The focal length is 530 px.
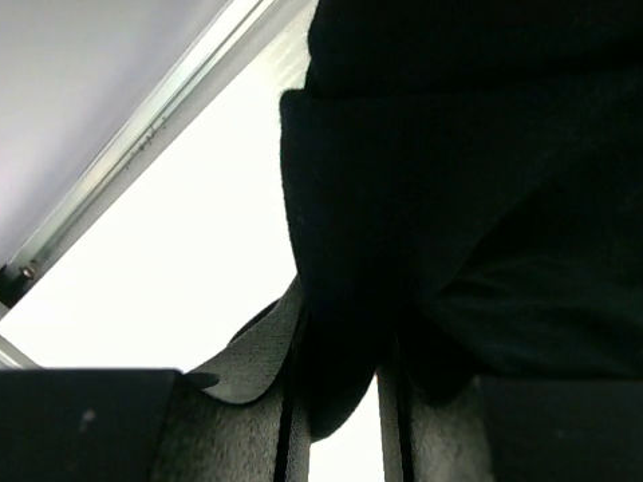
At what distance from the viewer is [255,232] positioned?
28.1 centimetres

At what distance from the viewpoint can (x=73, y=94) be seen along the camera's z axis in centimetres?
20.7

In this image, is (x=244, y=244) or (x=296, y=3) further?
(x=244, y=244)

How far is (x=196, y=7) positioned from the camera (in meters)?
0.222

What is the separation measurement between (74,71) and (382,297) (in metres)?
0.147

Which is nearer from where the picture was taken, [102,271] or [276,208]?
[276,208]

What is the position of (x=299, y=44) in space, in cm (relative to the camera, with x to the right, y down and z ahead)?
(-0.9, -8.3, 21.9)

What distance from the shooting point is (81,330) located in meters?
0.365

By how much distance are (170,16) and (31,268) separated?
267mm

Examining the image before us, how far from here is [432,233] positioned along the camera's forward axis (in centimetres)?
10.3

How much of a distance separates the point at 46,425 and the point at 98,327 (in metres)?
0.353

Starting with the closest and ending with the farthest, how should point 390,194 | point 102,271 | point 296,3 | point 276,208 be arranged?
1. point 390,194
2. point 296,3
3. point 276,208
4. point 102,271

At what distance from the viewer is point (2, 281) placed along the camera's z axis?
0.411m

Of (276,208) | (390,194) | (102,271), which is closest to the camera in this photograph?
(390,194)

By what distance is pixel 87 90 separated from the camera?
21.5 centimetres

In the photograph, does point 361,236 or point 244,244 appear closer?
point 361,236

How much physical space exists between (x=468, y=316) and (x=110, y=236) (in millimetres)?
242

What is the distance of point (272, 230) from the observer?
27.7 centimetres

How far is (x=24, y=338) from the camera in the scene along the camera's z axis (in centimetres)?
38.7

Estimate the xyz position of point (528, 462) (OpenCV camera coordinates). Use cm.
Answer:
(1.2, 1.3, 3.1)

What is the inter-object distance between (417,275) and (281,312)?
29 mm

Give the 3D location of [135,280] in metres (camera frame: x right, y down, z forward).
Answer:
(-0.111, 0.023, 0.325)
